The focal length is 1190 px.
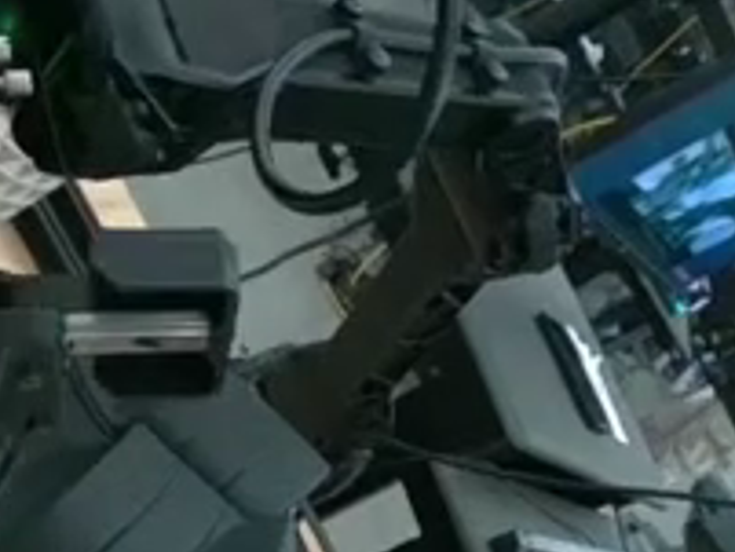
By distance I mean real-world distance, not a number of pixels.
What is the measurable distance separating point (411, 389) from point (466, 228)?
2.154 feet

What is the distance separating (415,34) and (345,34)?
33 millimetres

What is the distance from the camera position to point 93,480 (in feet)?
1.326

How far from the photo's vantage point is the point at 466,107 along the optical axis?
47.5 centimetres

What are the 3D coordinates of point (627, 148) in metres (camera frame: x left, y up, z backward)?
(-0.252, 0.122, -1.152)

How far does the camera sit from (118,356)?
0.284m

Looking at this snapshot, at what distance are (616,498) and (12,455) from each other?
4.188 ft

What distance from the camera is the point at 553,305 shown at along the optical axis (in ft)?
5.063

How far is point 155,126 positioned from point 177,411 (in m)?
0.152

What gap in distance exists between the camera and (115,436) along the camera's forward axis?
1.421ft

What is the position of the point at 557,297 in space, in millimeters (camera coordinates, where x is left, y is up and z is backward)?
(-257, -32, -1590)

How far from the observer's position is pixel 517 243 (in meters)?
0.523

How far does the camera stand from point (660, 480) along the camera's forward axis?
1.572 metres

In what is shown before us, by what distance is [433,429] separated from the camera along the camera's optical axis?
1.154 metres

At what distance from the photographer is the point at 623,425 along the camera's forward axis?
1521 mm

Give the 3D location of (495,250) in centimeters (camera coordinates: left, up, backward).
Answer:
(-5.7, 1.1, -53.0)
